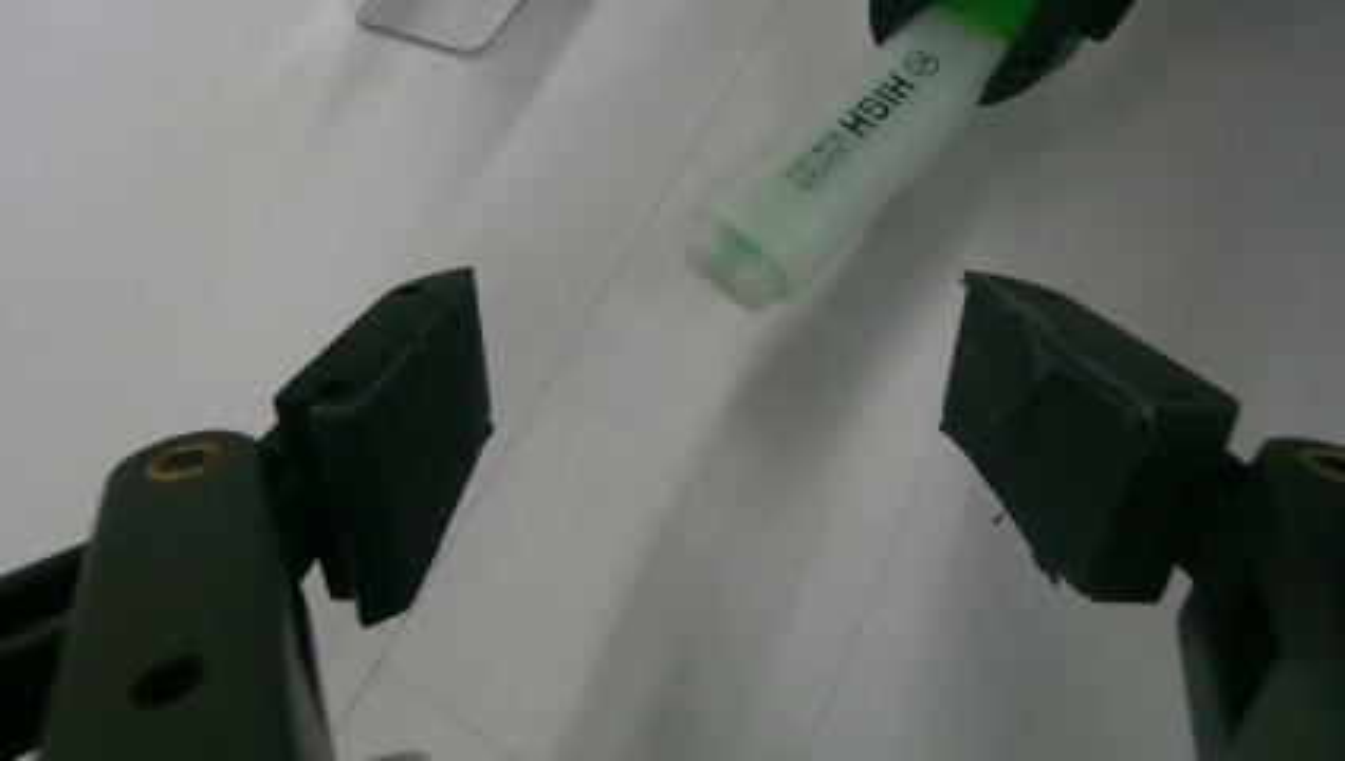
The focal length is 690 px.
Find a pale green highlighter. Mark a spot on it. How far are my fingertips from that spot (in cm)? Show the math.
Where the fingertips would meet: at (703, 351), depth: about 10.8 cm
Pale green highlighter: at (804, 198), depth: about 13.1 cm
Forward = object depth - fingertip depth = 13.1 - 10.8 = 2.3 cm
Right of the fingertips: about 2.0 cm
Down from the fingertips: about -3.0 cm
Total distance = sqrt(forward^2 + right^2 + down^2) = sqrt(2.3^2 + 2.0^2 + (-3.0)^2) = 4.3 cm
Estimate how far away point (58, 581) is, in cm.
6.5
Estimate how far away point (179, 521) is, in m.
0.06
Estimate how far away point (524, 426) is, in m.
0.17
